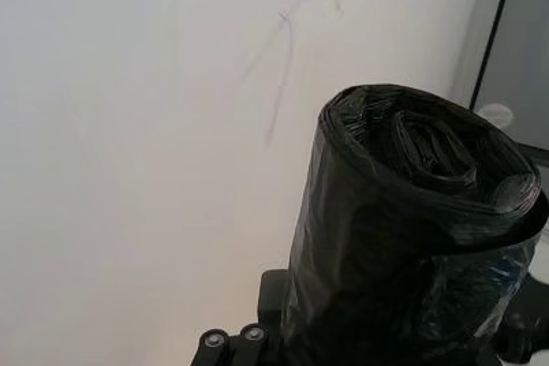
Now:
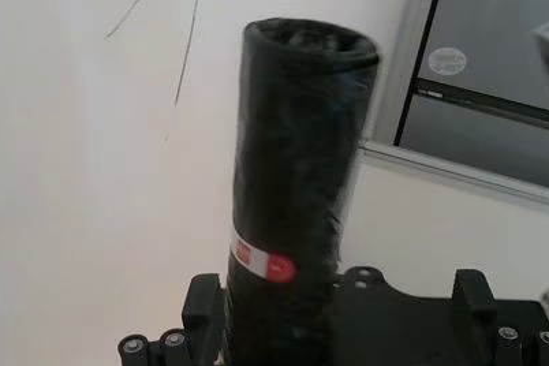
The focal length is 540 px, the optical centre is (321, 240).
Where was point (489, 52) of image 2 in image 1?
[538, 107]
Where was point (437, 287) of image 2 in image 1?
hidden
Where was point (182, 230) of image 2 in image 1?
[261, 253]
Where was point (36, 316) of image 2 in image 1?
[156, 308]
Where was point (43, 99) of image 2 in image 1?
[179, 145]
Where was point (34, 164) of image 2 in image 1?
[169, 192]
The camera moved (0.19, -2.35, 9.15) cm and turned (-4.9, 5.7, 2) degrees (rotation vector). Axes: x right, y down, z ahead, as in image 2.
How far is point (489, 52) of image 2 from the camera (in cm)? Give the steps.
Same point in image 1: (538, 107)
Lens distortion: small
Without the rotation = (538, 107) rotated by (4.9, -5.7, -2) degrees = (477, 56)
Shift in x = 477 - 489 = -12 px
Pixels from centre = 477 - 321 = 156 px
Depth = (focal length × move right - pixels from centre × move ahead) / shift = (540 × 0.19 - 156 × 9.15) / (-12) = (102.6 - 1427.4) / (-12) = -1324.8 / (-12) = 110.4 cm
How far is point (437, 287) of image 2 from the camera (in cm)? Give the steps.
Same point in image 1: hidden, so can't triangulate
Depth by eye ≈ 87.9 cm
